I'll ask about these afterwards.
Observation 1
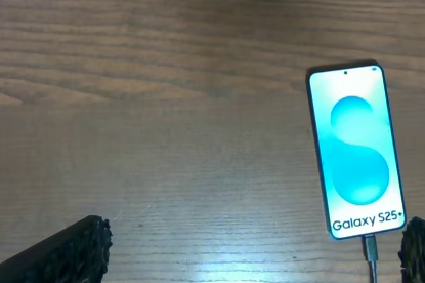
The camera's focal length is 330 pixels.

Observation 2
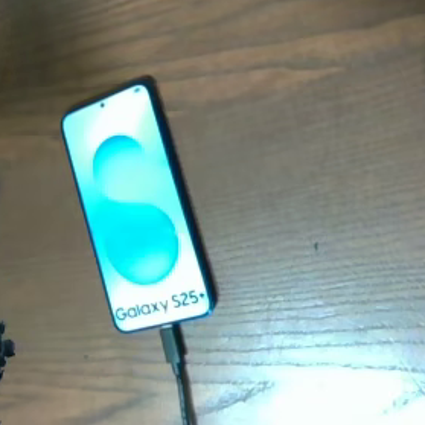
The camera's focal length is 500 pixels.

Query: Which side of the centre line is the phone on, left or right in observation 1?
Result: Right
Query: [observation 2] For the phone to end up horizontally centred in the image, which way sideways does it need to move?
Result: Right
